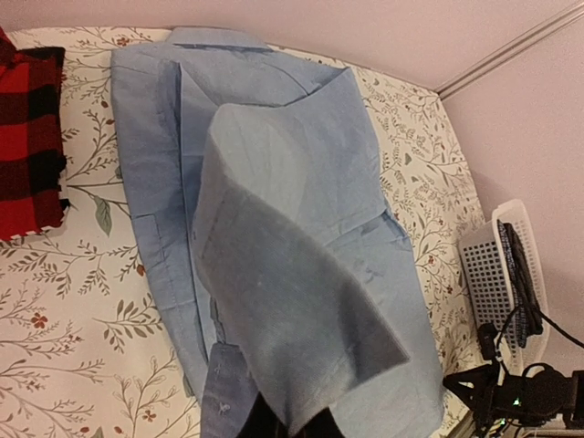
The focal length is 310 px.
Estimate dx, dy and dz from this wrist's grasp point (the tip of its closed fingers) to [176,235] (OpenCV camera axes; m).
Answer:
(-0.104, -0.032, 0.181)

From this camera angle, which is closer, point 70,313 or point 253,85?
point 70,313

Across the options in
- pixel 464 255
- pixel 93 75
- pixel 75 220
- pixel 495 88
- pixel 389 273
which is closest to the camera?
pixel 75 220

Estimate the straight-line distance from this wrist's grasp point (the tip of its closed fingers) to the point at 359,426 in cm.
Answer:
31.5

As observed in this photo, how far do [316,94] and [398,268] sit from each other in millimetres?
273

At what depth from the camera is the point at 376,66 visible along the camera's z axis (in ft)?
1.90

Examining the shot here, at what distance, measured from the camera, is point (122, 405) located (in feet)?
0.69

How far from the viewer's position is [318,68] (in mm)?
449

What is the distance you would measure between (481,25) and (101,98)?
68.7 cm

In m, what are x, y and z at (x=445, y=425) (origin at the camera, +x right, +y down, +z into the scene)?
(0.270, 0.364, 0.405)

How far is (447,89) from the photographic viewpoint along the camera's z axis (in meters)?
0.73

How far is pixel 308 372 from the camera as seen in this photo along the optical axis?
0.251 ft

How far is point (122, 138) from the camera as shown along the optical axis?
0.890ft

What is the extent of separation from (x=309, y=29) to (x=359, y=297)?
0.47 metres

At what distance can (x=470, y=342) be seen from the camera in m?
0.50

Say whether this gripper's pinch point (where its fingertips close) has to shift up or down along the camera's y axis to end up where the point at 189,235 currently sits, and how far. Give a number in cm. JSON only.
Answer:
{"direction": "up", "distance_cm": 3.2}

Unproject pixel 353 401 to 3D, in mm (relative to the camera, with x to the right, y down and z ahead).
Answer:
(77, 223, 322)

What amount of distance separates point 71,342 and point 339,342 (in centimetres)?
24.7

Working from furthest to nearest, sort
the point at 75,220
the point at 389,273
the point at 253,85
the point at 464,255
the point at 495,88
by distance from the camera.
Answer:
the point at 495,88 > the point at 464,255 > the point at 389,273 > the point at 253,85 > the point at 75,220

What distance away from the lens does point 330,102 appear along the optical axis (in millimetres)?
409

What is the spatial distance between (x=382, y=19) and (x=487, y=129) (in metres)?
0.44

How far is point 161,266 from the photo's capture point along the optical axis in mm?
261

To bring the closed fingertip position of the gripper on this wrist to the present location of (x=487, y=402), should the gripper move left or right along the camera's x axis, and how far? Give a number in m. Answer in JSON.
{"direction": "right", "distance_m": 0.284}

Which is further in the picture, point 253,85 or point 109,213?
point 253,85

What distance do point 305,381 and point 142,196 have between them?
0.25 m

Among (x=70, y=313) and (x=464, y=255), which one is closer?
(x=70, y=313)

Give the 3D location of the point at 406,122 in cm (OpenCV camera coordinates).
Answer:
(23.4, -18.3, 57.2)
